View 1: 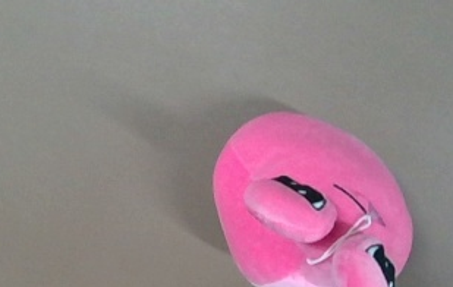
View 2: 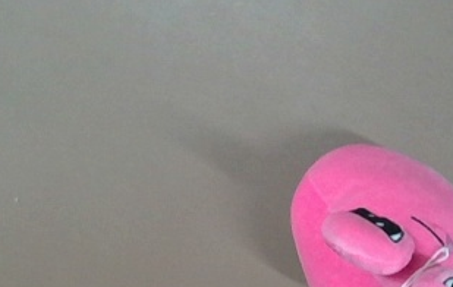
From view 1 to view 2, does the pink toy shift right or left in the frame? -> Right.
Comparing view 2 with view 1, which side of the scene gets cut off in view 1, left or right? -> Left.
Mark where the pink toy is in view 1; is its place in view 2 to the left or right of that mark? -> Right.
